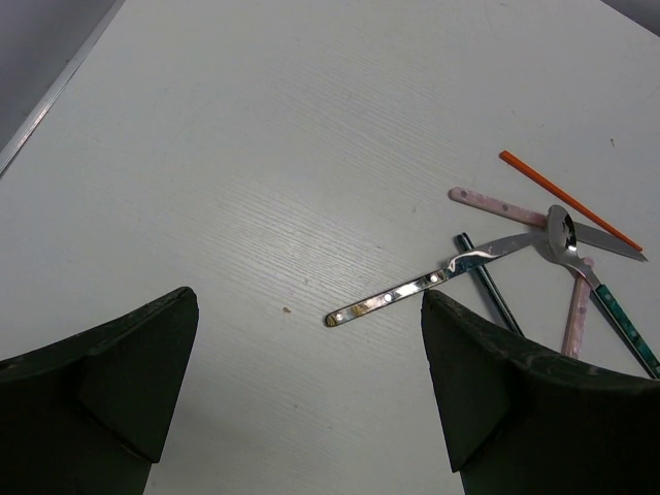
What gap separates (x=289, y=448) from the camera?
0.328m

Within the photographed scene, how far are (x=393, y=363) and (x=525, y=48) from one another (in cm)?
37.4

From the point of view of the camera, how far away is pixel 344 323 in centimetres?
35.4

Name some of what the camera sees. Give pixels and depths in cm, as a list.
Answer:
- silver handle [414,292]: 36.6 cm
- pink handle [495,207]: 39.9 cm
- spoon [562,229]: 38.6 cm

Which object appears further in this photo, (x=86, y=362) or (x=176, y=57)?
(x=176, y=57)

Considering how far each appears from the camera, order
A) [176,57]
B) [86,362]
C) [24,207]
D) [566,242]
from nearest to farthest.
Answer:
[86,362], [24,207], [176,57], [566,242]

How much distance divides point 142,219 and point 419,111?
0.919 feet

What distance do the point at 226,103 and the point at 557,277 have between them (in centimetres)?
36.4

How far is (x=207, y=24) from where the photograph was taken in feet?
1.237

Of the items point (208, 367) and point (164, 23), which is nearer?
point (208, 367)

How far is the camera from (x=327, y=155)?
378mm

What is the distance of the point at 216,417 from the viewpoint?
12.64 inches

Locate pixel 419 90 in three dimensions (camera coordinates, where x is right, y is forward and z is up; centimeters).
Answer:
(9.8, 41.0, 16.4)

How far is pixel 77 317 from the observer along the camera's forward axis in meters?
0.314

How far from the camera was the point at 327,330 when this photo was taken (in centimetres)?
35.0

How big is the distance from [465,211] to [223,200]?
23.1cm

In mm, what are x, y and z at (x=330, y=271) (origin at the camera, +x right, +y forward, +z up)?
(7, 359, -18)

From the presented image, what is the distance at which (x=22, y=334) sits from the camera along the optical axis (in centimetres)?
30.5
